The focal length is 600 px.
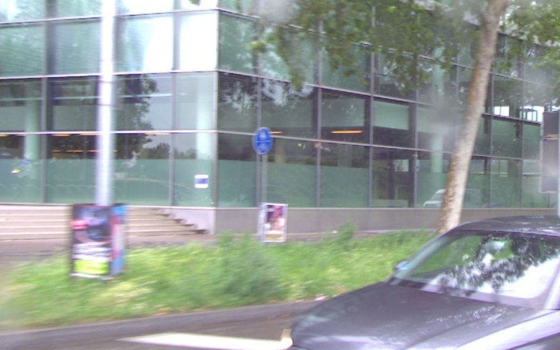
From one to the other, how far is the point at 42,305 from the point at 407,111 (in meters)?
28.4

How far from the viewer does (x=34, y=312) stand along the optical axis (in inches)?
272

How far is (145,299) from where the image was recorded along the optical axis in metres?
7.57

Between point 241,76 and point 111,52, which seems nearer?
point 111,52

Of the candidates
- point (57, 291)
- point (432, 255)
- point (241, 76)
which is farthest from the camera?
point (241, 76)

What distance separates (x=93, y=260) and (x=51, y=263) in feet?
7.98

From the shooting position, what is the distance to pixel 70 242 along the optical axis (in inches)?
309

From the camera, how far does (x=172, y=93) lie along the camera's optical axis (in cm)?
2087

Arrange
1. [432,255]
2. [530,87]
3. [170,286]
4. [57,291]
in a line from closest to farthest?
[432,255], [57,291], [170,286], [530,87]

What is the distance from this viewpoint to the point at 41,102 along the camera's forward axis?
22.6 m

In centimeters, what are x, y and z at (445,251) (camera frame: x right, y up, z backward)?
(129, -57, -452)

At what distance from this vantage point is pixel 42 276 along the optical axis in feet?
26.7

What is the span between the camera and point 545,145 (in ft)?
54.6

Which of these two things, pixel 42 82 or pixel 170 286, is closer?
pixel 170 286

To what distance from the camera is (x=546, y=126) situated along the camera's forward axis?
16.5 m

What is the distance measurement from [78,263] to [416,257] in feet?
16.1

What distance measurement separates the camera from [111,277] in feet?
24.9

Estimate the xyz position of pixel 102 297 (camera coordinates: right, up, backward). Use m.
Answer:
(-2.07, -1.40, -7.31)

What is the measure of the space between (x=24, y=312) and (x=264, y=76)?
50.5 ft

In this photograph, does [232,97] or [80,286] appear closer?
[80,286]

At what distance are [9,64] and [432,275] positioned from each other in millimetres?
42078

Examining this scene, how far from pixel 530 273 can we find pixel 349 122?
29960 mm

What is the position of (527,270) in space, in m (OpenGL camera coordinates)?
(2.08, -0.77, -4.82)
